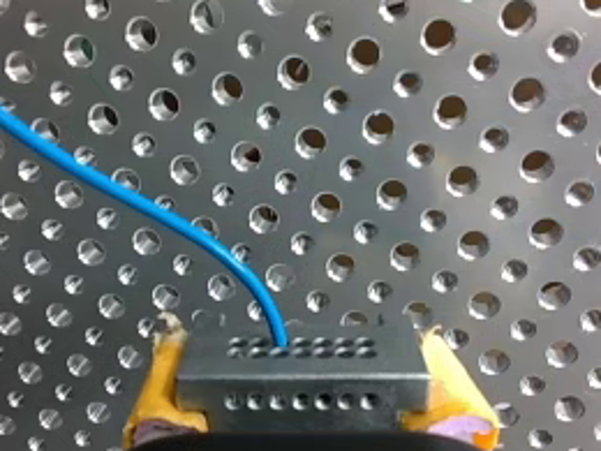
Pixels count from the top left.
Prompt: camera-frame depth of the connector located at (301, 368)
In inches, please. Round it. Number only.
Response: 4

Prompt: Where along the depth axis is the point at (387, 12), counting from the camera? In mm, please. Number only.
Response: 189

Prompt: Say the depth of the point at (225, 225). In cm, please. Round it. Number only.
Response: 22

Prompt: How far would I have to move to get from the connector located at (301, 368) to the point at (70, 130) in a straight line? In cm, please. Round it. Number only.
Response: 14

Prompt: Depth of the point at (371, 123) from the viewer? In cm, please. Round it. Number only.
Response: 21

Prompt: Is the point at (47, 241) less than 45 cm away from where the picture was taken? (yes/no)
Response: yes

